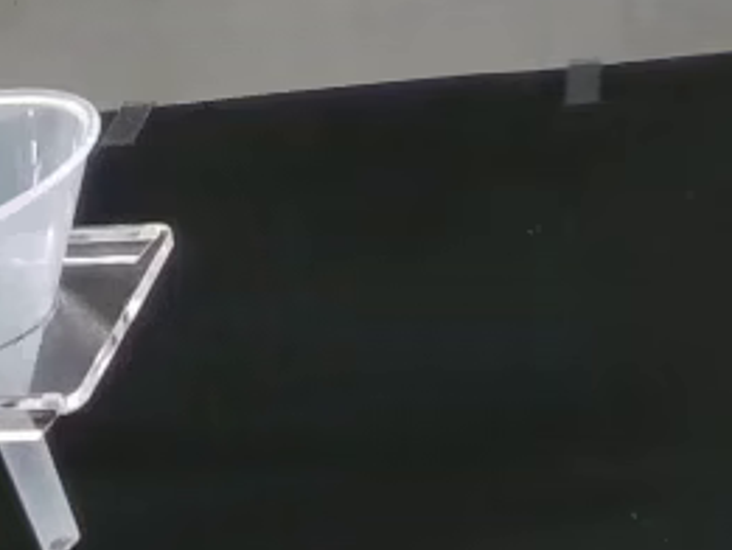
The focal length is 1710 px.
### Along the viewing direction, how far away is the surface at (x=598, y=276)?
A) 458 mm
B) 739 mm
B

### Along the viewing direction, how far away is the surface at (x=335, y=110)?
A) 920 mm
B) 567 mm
A

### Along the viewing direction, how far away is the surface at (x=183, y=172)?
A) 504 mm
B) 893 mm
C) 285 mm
B

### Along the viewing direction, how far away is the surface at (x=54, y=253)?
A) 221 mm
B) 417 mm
B

